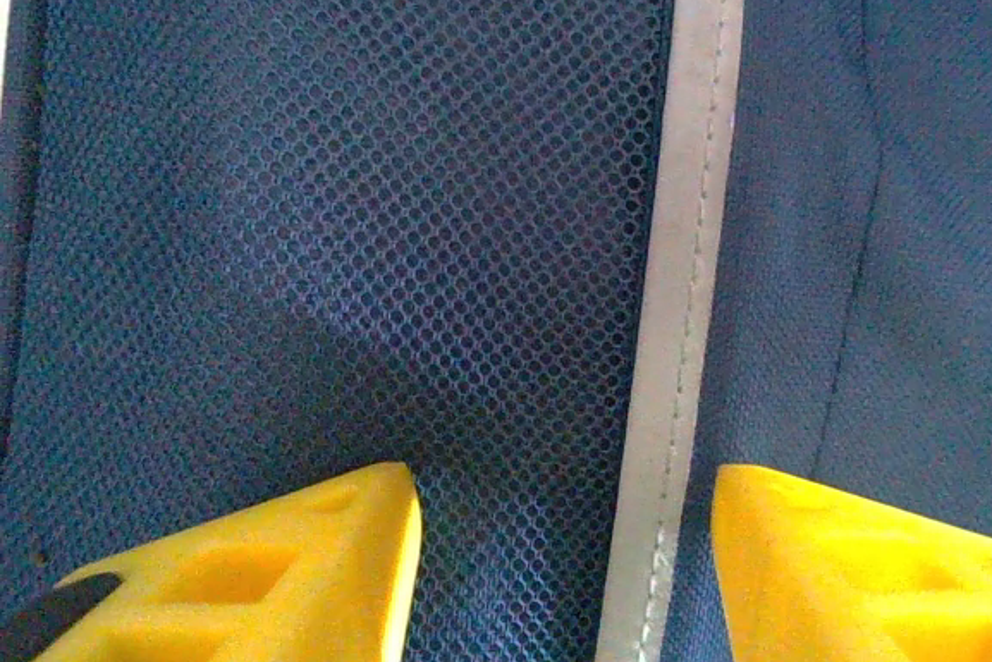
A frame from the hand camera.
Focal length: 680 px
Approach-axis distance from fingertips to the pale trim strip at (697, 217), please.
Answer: 2.9 cm
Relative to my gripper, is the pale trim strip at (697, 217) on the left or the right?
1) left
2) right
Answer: 2
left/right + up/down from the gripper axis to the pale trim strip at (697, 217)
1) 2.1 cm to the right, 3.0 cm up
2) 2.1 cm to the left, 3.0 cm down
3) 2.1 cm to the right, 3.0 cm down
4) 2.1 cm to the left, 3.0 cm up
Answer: 1
